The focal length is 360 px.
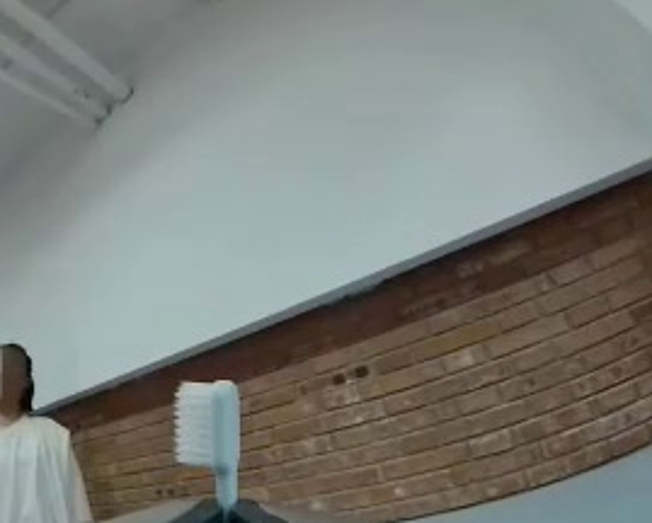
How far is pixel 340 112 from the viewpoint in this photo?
114.3 cm

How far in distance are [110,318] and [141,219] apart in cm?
40.6

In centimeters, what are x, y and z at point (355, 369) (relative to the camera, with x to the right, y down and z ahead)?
(9.0, 30.3, 102.9)

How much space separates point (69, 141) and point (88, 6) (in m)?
0.72

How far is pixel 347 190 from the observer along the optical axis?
3.474 feet

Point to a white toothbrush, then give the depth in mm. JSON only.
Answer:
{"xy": [209, 420], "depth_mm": 96}

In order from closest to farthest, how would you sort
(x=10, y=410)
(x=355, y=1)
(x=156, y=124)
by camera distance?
(x=10, y=410)
(x=355, y=1)
(x=156, y=124)

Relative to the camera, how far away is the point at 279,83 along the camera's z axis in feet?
4.13

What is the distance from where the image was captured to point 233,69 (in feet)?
4.47

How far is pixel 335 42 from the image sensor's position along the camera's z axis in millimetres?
1241

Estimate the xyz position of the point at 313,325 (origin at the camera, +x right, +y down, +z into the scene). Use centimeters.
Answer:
(-3.3, 19.3, 110.4)

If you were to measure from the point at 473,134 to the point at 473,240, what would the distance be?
29.0cm

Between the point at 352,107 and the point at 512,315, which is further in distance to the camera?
the point at 352,107

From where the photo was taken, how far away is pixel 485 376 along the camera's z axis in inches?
36.57

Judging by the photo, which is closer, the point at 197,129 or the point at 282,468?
the point at 282,468

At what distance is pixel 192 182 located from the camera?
1250 mm

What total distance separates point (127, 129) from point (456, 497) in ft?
6.09

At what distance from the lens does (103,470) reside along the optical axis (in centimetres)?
115.5
